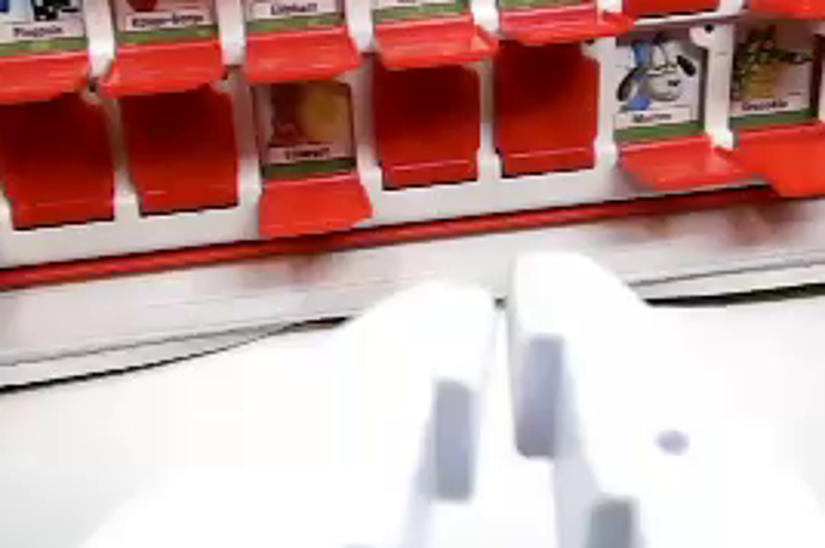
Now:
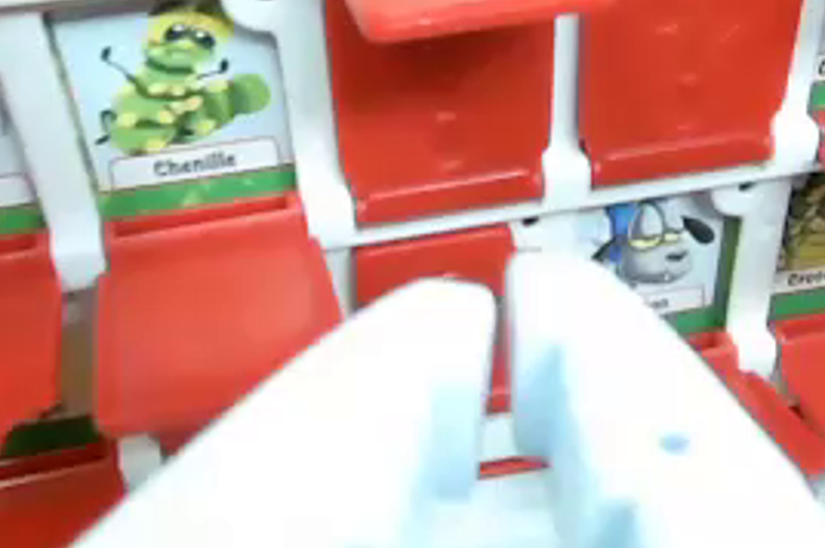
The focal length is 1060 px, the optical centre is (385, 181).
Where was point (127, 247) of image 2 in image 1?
[382, 41]
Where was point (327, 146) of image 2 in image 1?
out of view
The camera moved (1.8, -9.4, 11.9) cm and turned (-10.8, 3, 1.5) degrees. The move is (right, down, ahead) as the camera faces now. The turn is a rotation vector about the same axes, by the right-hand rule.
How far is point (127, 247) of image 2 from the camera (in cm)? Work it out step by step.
In image 1: (382, 41)
Lens distortion: small
With the camera's turn undone = (382, 41) rotated by (10.8, -3, -1.5) degrees = (318, -170)
Parallax in y = -170 - 247 = -417 px
Pixels from centre = -170 - 181 = -351 px
Depth = (focal length * move down - pixels from centre * move ahead) / parallax = (1060 * (-9.4) - (-351) * 11.9) / (-417) = (-9964 - (-4176.9)) / (-417) = -5787.1 / (-417) = 13.9 cm
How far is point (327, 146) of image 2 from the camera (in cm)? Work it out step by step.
In image 1: out of view, so can't triangulate
Depth: about 13.4 cm
